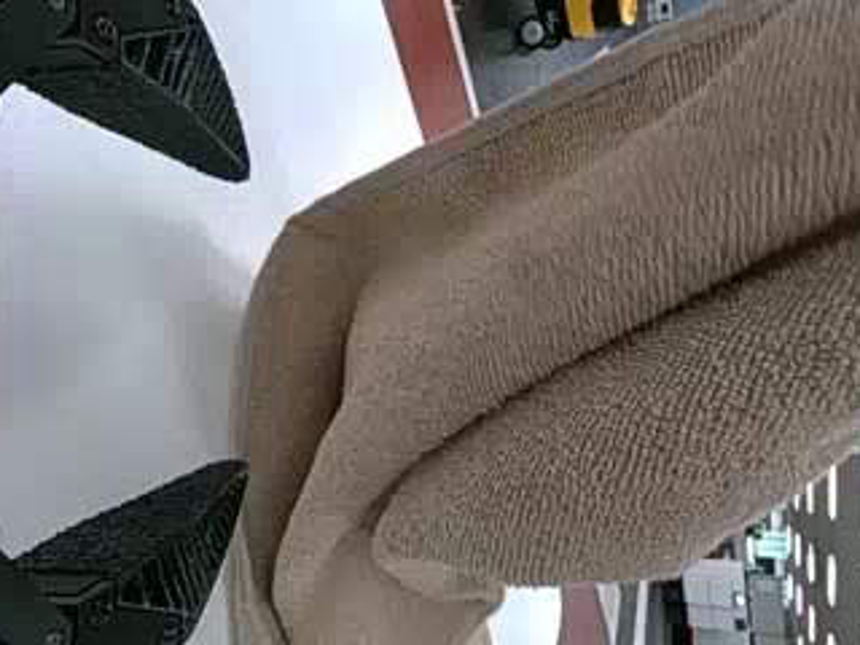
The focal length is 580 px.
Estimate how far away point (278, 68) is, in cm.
34.9
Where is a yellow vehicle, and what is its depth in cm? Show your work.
Position in the image: (536, 33)
Edges: (520, 25), (632, 25)
Apparent size = 632 - 520 = 112 px
Actual size ≈ 69.9 cm
Distance = focal length * actual size / apparent size = 580 * 69.9 / 112 = 362.0 cm
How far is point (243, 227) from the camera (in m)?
0.32
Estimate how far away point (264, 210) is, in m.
0.33
